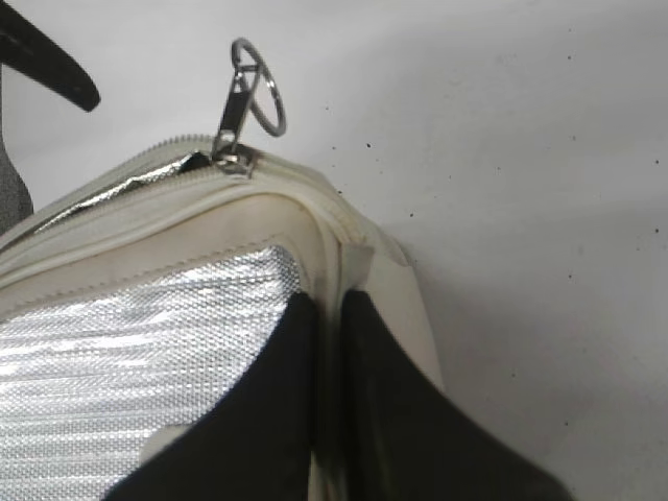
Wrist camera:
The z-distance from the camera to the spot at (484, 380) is 23.2 cm.
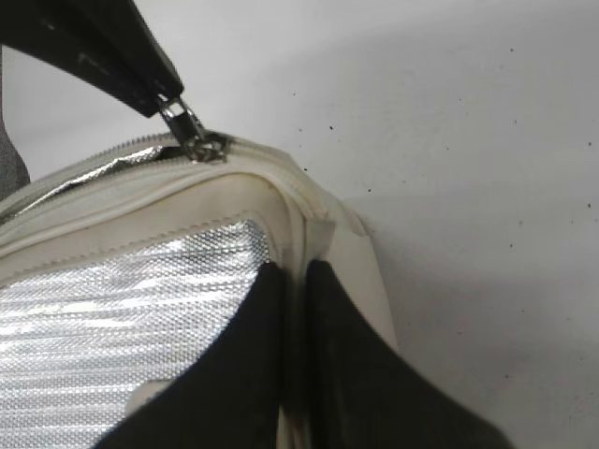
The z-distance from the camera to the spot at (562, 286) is 21.7 cm.
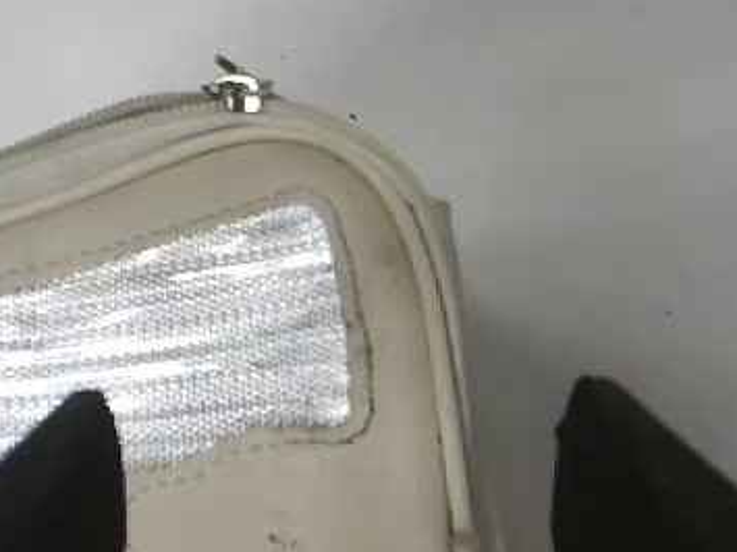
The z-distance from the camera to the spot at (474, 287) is 30.0 cm.
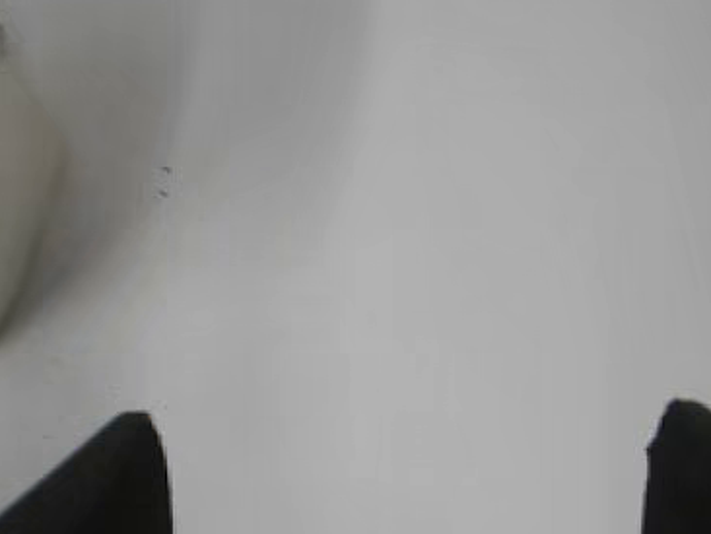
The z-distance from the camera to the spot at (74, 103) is 43.7 cm.
